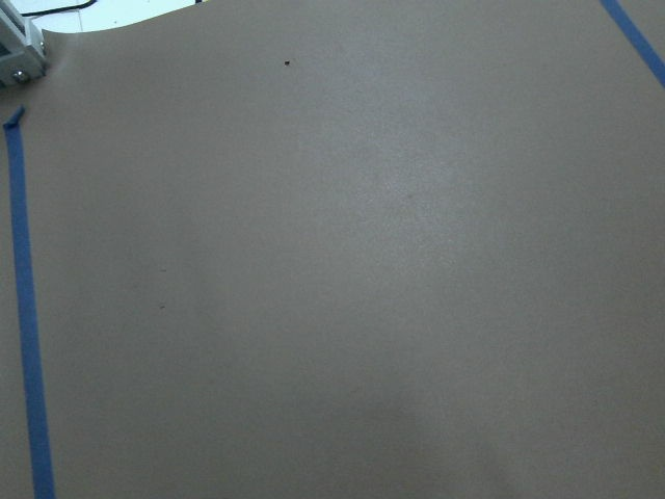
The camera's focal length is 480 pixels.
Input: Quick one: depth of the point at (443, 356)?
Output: 24.3 cm
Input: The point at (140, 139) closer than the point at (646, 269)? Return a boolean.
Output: false
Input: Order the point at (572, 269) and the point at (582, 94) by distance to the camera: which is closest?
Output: the point at (572, 269)
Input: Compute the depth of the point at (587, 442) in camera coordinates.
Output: 22.3 cm
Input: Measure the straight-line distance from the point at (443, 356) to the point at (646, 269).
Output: 11.7 cm
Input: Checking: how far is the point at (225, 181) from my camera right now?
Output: 29.0 cm
